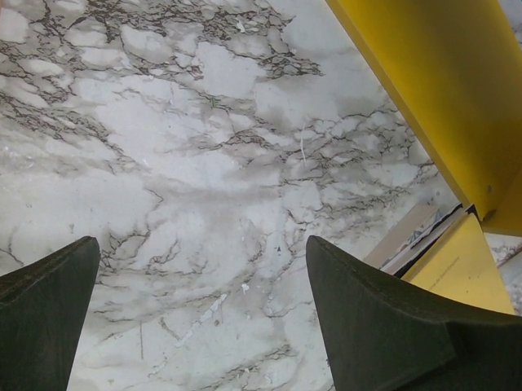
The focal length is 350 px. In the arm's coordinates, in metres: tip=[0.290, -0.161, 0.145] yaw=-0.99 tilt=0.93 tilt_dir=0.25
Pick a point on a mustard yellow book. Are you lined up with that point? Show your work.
Mustard yellow book: pixel (453, 270)
Spot straight below the gripper: (137, 221)
Error right in the picture ≈ 0.293 m
Error up in the picture ≈ -0.053 m
Picture right, in the arm's axes = (cos(yaw), sin(yaw)) = (cos(-0.99), sin(-0.99)) = (0.549, -0.836)
Picture up, in the arm's axes = (-sin(yaw), cos(yaw)) = (0.836, 0.549)
Move = error right × picture right + error up × picture up = 0.293 × (0.549, -0.836) + (-0.053) × (0.836, 0.549) = (0.117, -0.274) m
Target = tip + move = (0.290, -0.161) + (0.117, -0.274) = (0.407, -0.435) m
Distance to move = √(0.117² + (-0.274)²) = 0.298 m
Lined up (within 0.02 m)? 0.298 ≥ 0.02, so no
